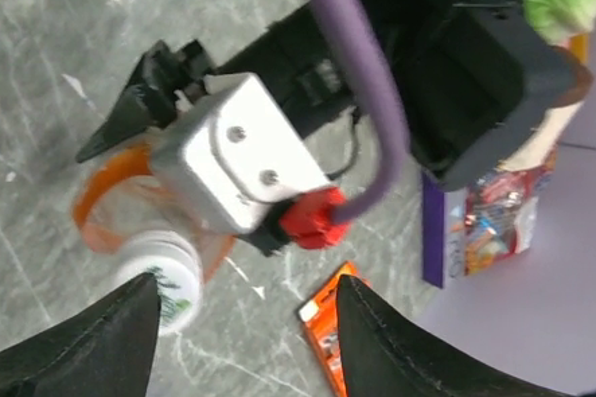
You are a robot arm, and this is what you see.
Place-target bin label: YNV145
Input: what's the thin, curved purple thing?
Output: It looks like a cable or tube running down to a red fitting on the metal part.
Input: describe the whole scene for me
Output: A robotic arm or gripper with black parts and a silver metal bracket is over a gray, marble-patterned surface, next to a clear container with an orange rim and a white lid-like round object. An orange package lies on the surface, and a purple-edged box with colorful wrapped contents is on the right. Two dark fingers of the camera's own gripper show along the bottom edge.
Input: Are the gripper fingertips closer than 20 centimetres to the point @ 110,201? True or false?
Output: true
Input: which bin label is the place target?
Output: The place target is bin YNV145.
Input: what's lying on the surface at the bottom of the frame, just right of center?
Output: It's a flat, bright orange item that looks like a small package.
